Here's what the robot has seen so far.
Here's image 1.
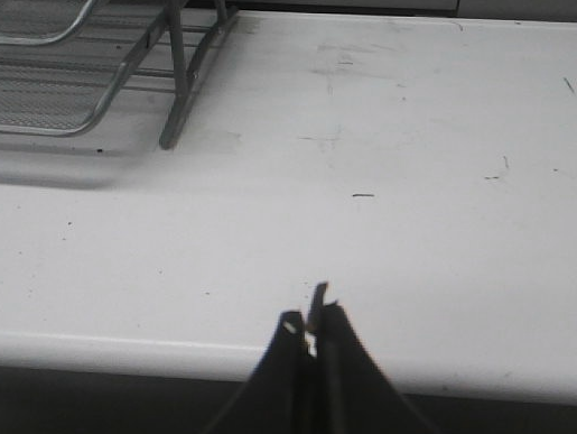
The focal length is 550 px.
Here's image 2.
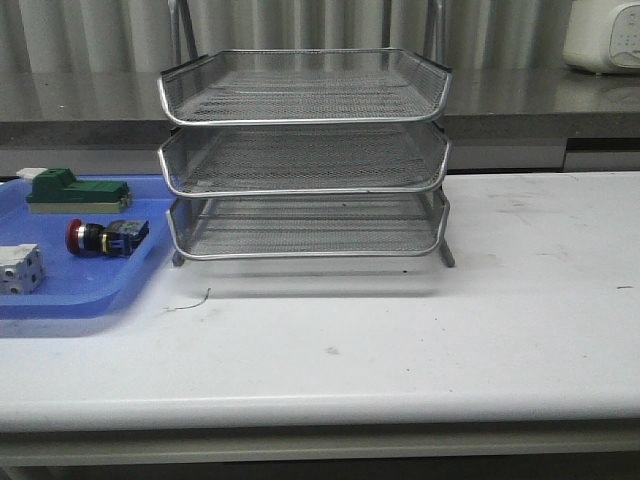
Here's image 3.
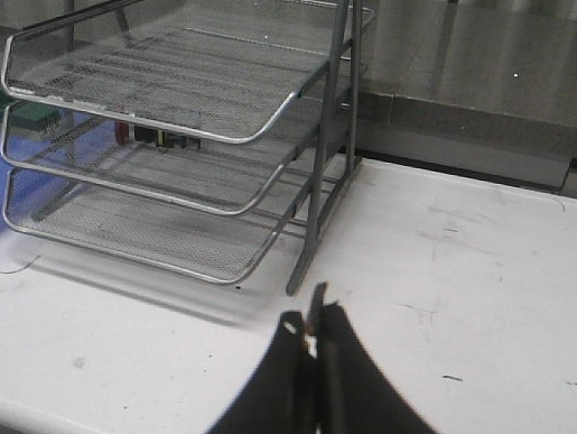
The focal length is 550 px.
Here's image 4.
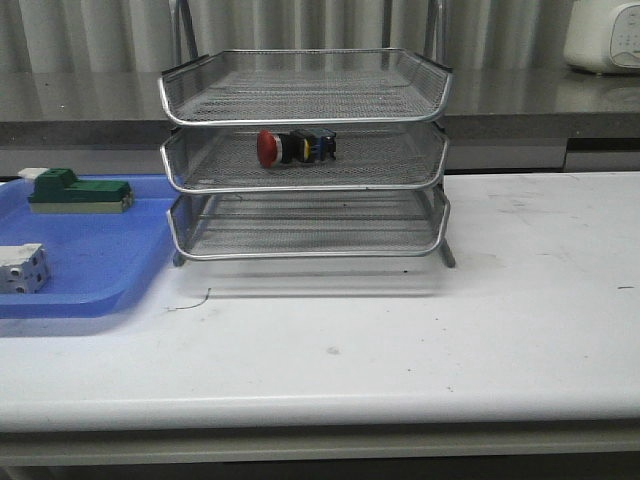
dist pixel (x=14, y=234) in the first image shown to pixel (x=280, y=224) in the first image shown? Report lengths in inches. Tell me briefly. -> 6.5 inches
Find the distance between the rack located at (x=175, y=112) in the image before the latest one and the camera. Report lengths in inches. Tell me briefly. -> Estimated at 18.0 inches.
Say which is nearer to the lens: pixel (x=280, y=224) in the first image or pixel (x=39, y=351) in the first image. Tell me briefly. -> Pretty sure it's pixel (x=39, y=351) in the first image.
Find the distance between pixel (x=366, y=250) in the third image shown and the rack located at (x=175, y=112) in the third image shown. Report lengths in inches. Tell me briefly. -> roughly 9.6 inches
